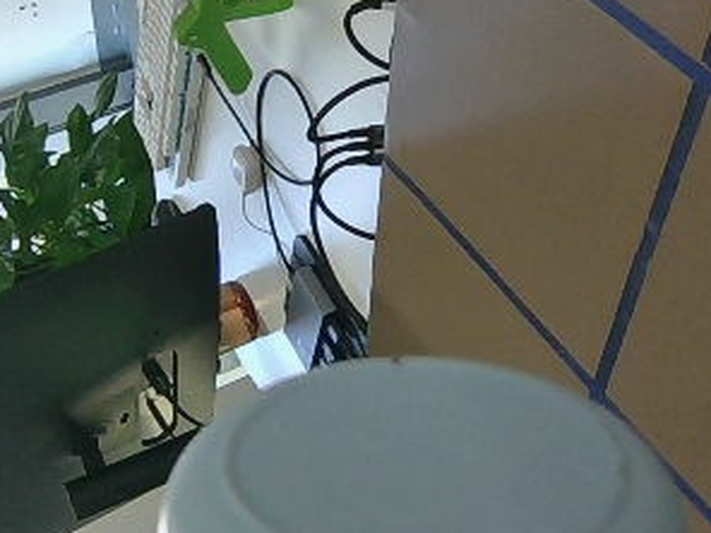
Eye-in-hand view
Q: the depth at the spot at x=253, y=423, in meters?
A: Approximately 0.148 m.
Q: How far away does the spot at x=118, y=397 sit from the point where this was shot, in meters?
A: Roughly 1.113 m from the viewpoint.
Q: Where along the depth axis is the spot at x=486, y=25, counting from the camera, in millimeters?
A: 637 mm or so.
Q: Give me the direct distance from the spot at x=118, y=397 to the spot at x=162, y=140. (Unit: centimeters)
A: It's about 44.0 cm.
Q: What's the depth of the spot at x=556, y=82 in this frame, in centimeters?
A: Close to 60.0 cm.
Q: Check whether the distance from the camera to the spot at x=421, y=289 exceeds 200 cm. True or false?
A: false
